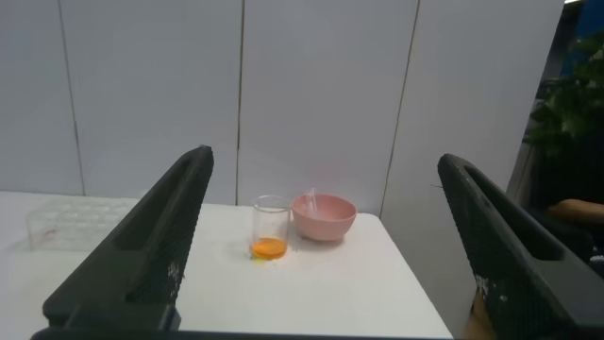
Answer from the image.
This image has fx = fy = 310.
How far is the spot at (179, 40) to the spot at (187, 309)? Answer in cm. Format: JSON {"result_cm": 57.3}
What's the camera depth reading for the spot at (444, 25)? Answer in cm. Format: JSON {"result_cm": 70.9}
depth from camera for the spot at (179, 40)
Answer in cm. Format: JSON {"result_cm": 69.9}
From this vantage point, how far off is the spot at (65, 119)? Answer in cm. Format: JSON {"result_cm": 74.8}
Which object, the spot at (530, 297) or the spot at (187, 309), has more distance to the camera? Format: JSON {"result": "spot at (187, 309)"}
